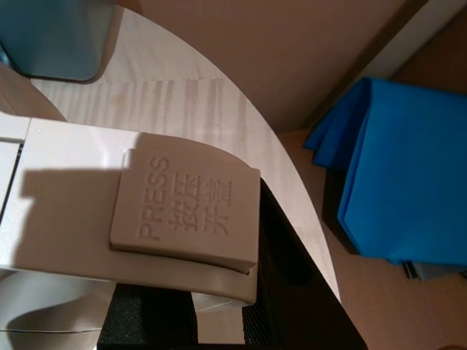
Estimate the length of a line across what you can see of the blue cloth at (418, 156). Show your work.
True size ≈ 24.8 cm
Edges: (398, 263), (432, 89)
Apparent size = √((432 − 398)² + (263 − 89)²) = 177 px
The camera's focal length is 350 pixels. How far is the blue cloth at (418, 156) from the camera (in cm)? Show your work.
Depth = focal length × true size ÷ apparent size = 350 × 24.8 ÷ 177 = 49.0 cm
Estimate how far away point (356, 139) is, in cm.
49.0
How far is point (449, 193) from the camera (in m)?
0.478
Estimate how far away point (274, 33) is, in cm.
44.5
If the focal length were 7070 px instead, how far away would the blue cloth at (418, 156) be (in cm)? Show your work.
Depth = focal length × true size ÷ apparent size = 7070 × 24.8 ÷ 177 = 990.6 cm
